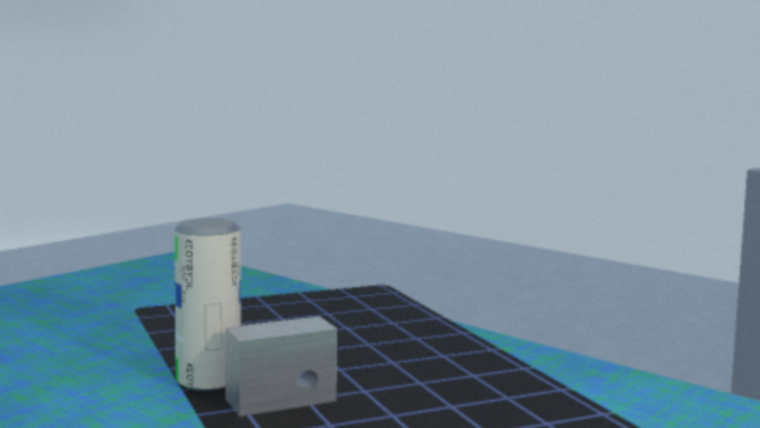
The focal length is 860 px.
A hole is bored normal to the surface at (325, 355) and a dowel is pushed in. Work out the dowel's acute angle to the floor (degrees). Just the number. 0
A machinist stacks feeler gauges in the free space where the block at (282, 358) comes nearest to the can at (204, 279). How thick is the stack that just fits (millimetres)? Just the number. 13
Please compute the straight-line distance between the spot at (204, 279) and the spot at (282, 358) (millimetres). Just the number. 87
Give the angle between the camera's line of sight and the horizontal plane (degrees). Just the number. 10
